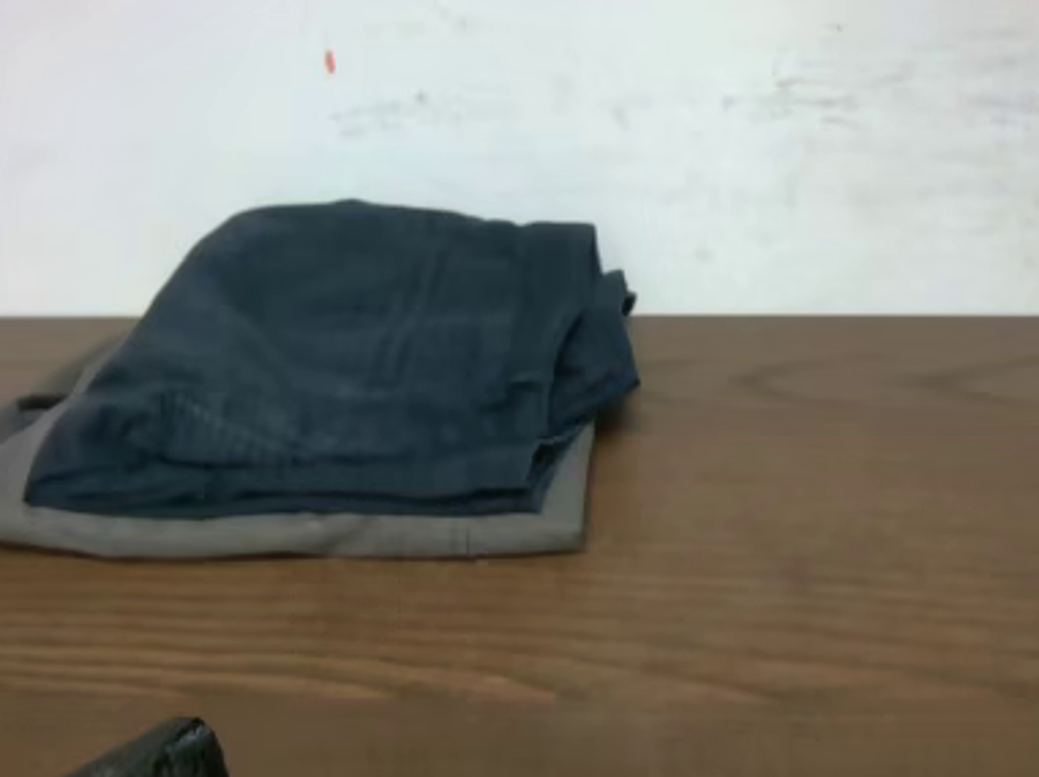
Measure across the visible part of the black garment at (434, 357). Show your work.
Actual size: about 24.6 cm
Opposite edges: (109, 361), (629, 356)
Apparent size = sqrt((629 - 109)^2 + (361 - 356)^2) = 520 px
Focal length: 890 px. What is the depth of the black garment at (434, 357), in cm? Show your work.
Depth = focal length * actual size / apparent size = 890 * 24.6 / 520 = 42.1 cm
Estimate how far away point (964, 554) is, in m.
0.391
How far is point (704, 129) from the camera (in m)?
0.548
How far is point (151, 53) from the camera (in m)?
0.523
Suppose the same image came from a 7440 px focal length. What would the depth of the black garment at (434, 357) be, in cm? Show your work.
Depth = focal length * actual size / apparent size = 7440 * 24.6 / 520 = 352.0 cm
